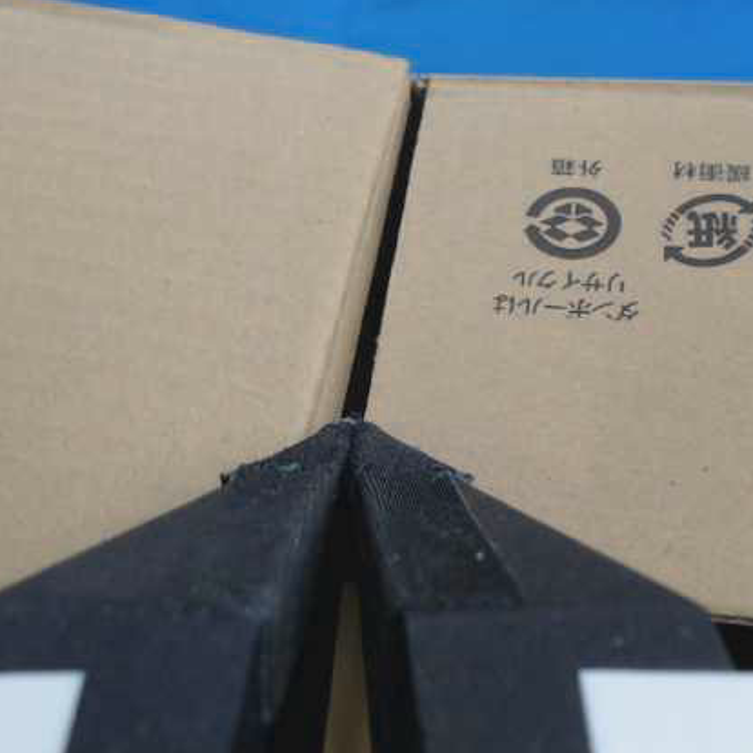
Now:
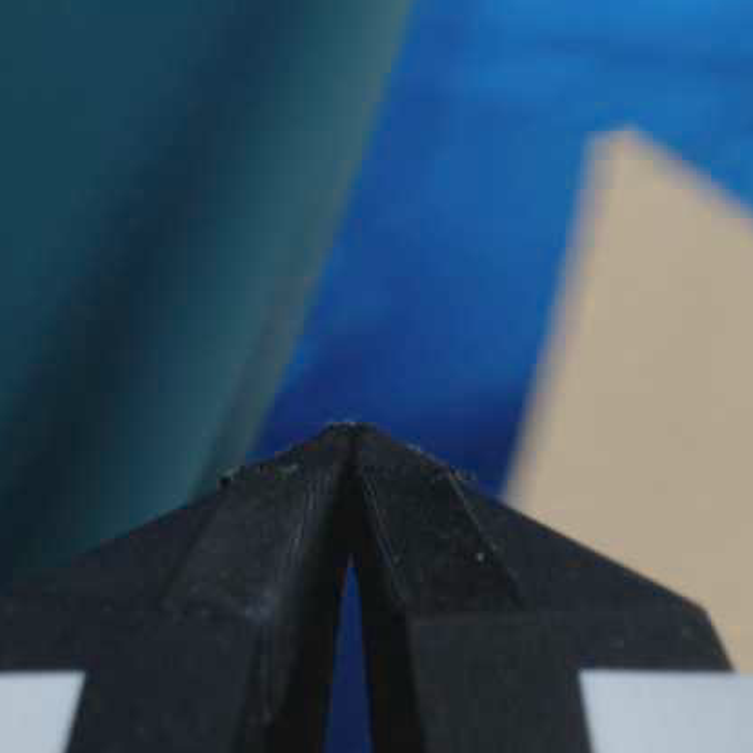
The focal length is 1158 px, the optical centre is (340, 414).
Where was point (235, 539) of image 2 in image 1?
on the gripper
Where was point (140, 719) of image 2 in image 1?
on the gripper
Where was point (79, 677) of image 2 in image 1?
on the gripper
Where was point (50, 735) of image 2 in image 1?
on the gripper
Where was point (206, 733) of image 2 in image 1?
on the gripper
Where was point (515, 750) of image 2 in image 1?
on the gripper
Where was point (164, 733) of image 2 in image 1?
on the gripper
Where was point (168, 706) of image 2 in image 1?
on the gripper
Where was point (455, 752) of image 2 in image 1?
on the gripper
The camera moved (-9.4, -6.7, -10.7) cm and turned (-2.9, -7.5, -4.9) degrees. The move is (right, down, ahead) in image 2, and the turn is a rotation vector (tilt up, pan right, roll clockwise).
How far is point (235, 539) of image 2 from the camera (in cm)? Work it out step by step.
Same point in image 1: it moves with the camera, so can't triangulate
Depth by eye: about 9.4 cm
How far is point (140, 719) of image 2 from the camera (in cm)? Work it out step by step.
Same point in image 1: it moves with the camera, so can't triangulate
Depth by eye: about 6.6 cm
